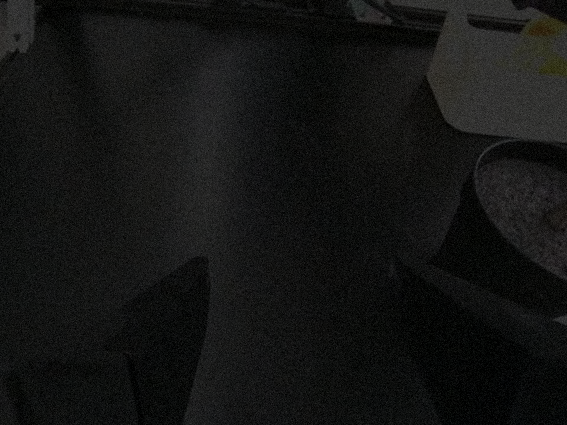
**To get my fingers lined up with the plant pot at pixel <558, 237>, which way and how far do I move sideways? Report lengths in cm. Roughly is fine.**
right by 17 cm

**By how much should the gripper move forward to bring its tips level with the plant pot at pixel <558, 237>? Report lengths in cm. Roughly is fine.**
12 cm

